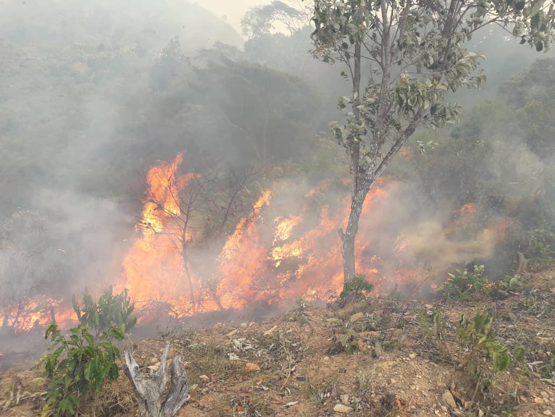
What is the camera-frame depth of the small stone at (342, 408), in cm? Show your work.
Edge pixels: (333, 407), (352, 410)
Real size across the line of sight ≈ 19.2 cm
Size in pixels = √((352 − 333)² + (410 − 407)²) = 19 px
Focal length ≈ 320 px
Distance from the camera = focal length × real size ÷ size in pixels = 320 × 19.2 ÷ 19 = 323.4 cm
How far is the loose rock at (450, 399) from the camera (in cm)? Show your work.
Edge pixels: (444, 391), (454, 409)
Real size across the line of sight ≈ 20.6 cm
Size in pixels = √((454 − 444)² + (409 − 391)²) = 21 px
Distance from the camera = focal length × real size ÷ size in pixels = 320 × 20.6 ÷ 21 = 313.9 cm
